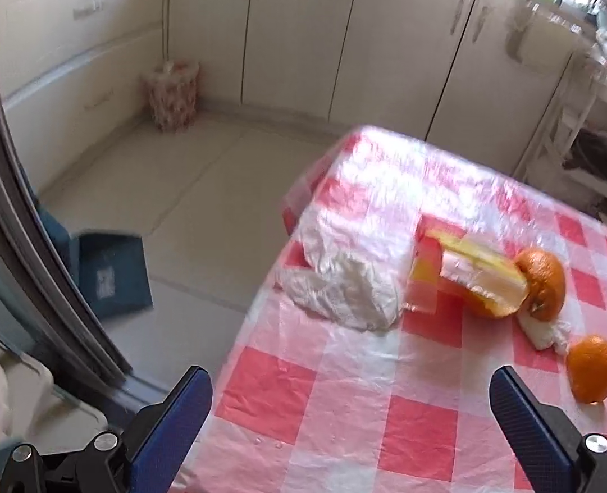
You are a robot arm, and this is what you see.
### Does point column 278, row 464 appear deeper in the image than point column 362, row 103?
no

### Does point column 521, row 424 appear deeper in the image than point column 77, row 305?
no

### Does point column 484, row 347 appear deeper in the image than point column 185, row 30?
no

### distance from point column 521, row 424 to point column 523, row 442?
0.2 inches

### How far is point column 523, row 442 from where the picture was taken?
2.8 inches

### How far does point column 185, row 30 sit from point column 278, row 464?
56.2 inches

